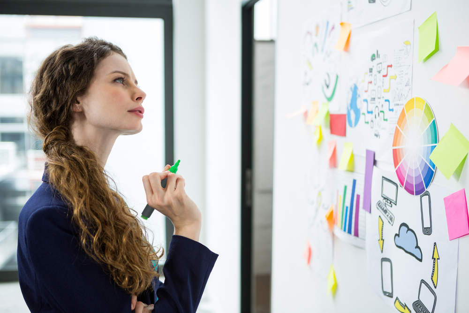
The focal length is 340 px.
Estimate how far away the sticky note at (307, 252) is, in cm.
109.2
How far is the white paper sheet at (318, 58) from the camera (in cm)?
98.7
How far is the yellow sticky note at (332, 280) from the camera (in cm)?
95.8
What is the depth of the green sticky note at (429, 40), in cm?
59.5
